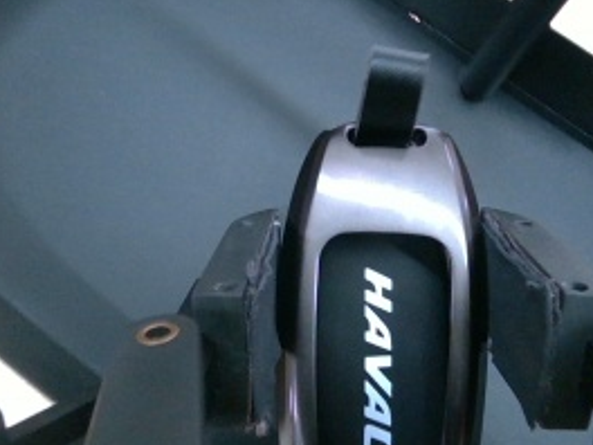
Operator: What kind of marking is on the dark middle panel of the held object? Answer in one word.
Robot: Lettering
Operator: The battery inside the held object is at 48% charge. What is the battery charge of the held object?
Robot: 48% charge
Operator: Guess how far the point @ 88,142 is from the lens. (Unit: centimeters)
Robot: 16.0 cm
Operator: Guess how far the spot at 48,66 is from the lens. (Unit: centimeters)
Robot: 16.5 cm
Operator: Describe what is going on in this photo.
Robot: Two dark gripper jaws hold a rounded silver-and-black object that looks like a car key fob, with a short dark strap at its top. White letters run along its dark middle panel. Behind it is a plain blue-grey surface with dark edges at two corners of the view.
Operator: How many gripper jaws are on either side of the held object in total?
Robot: There are two gripper jaws.
